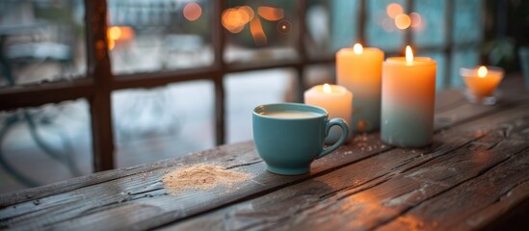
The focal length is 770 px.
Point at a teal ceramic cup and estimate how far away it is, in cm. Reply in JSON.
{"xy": [293, 136], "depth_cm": 89.7}
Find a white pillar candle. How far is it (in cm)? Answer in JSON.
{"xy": [408, 100], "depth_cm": 102.6}
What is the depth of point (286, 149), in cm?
90.3
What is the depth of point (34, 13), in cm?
126.8
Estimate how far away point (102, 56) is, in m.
1.19
